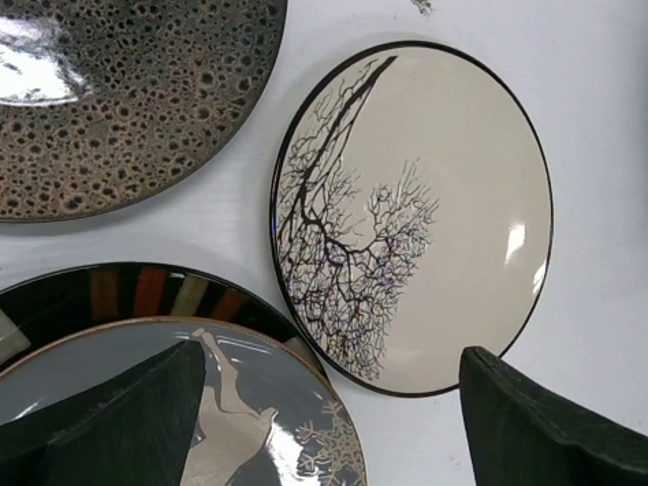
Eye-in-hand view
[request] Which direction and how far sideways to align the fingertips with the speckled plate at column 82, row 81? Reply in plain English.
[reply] Measured sideways from the fingers, the position of the speckled plate at column 82, row 81 is 11.3 centimetres left.
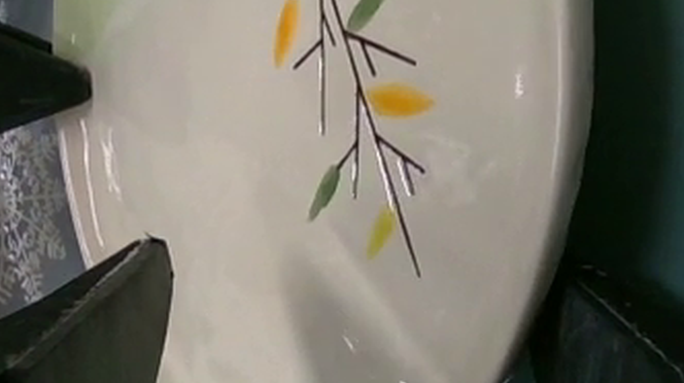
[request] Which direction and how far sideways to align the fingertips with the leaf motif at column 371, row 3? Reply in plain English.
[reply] Measured sideways from the fingers, the position of the leaf motif at column 371, row 3 is 0.5 centimetres right.
